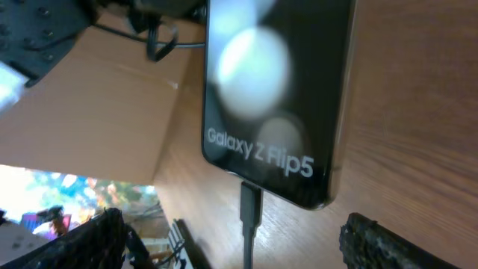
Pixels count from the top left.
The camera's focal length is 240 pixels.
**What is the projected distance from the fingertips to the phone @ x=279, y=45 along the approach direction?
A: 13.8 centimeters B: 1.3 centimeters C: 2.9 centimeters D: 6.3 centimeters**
B

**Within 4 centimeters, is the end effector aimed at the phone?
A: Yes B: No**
B

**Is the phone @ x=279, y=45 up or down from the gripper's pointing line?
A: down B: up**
B

